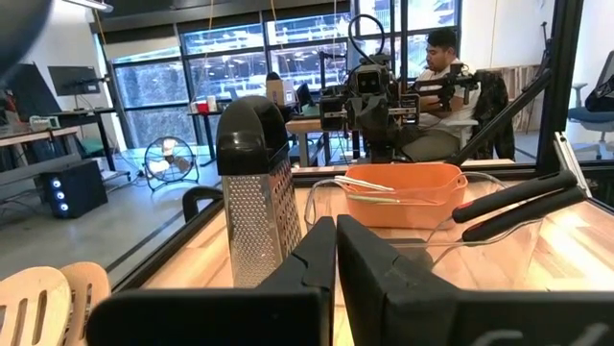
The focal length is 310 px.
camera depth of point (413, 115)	0.582 metres
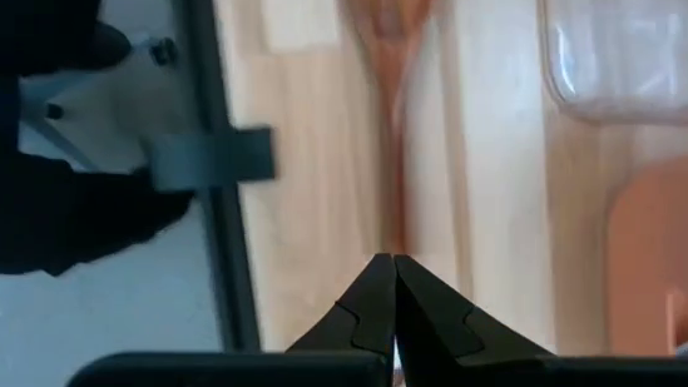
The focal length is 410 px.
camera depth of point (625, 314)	0.181 metres
